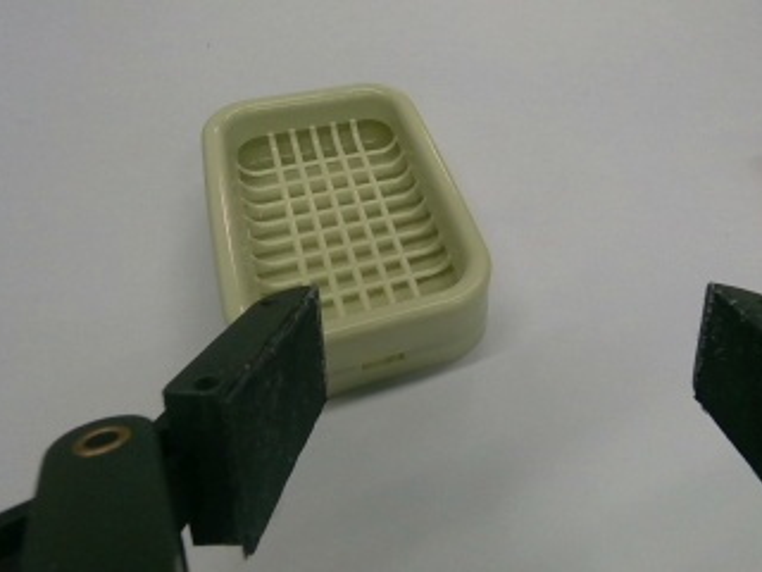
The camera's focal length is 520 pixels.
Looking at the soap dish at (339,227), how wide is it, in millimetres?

about 84mm

